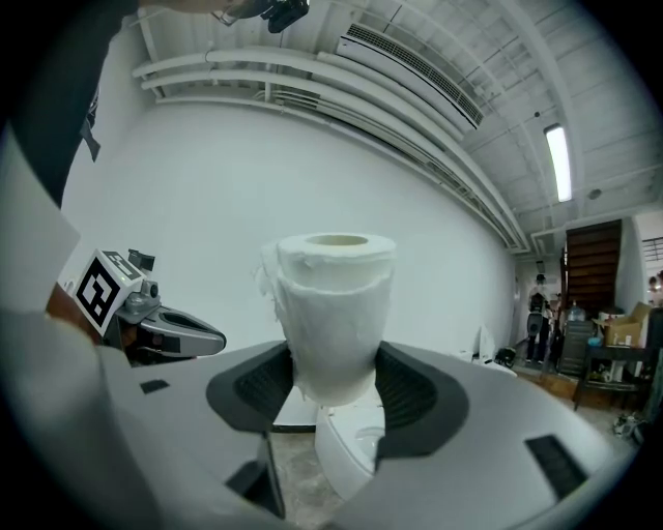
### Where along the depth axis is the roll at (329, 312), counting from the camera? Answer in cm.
6.8 centimetres

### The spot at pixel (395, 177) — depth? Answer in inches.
54.5 inches

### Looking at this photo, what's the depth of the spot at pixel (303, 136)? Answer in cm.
111.0 centimetres

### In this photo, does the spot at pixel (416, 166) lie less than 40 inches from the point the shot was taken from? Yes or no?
no

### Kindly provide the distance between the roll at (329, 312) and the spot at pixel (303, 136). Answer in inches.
61.5 inches

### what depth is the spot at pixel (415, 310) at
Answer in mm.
1297 millimetres

